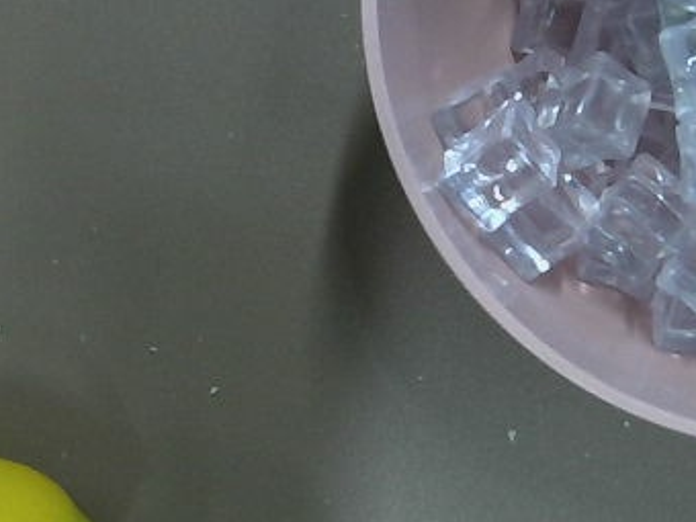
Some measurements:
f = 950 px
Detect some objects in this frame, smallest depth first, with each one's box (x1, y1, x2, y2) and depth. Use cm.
1. clear plastic ice cube: [438, 100, 561, 231], 24.1 cm
2. clear plastic ice cube: [536, 51, 651, 168], 24.6 cm
3. clear plastic ice cube: [485, 184, 596, 280], 24.8 cm
4. clear plastic ice cube: [432, 49, 563, 147], 24.9 cm

